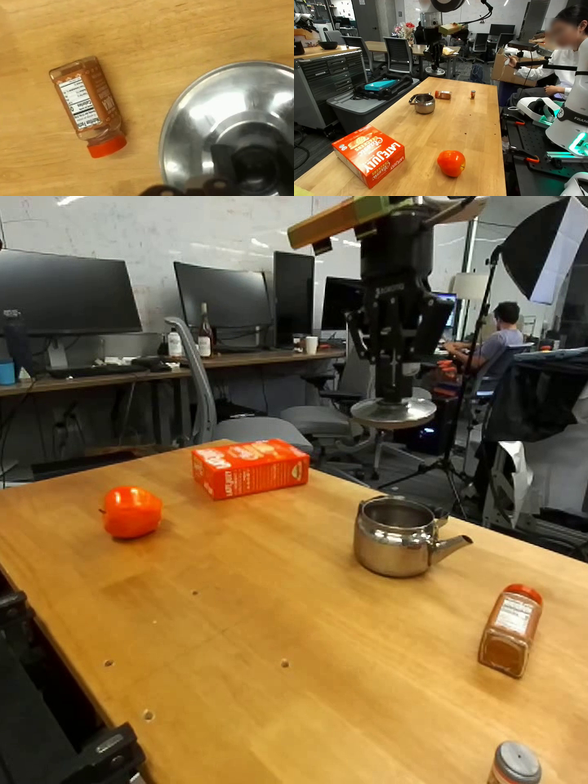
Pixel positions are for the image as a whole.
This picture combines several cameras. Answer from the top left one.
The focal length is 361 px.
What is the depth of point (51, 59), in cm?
41.8
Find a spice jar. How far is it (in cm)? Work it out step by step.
Position in the image: (89, 100)
Edge pixels: (71, 62), (112, 154)
Apparent size = √((112 - 71)² + (154 - 62)²) = 101 px
True size ≈ 10.6 cm
Depth = focal length · true size / apparent size = 361 · 10.6 / 101 = 37.9 cm
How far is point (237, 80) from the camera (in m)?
0.177
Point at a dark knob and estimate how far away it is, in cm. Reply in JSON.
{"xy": [255, 171], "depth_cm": 16.6}
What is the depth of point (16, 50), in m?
0.420
